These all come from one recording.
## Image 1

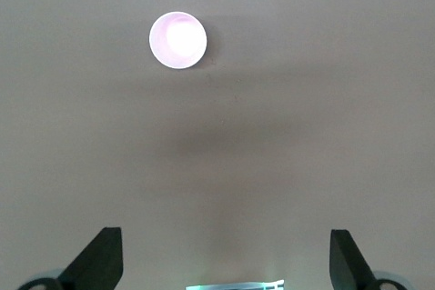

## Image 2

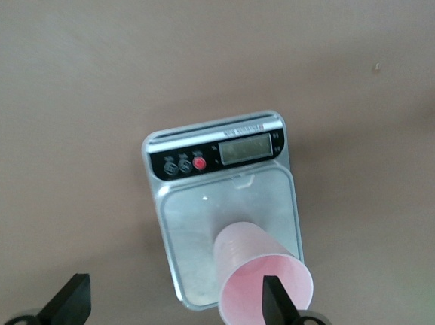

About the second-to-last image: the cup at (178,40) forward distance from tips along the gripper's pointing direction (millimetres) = 375
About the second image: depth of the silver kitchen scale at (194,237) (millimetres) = 304
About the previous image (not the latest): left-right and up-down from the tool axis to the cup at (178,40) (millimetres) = left: 99, up: 125
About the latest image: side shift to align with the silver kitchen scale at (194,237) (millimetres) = right: 8
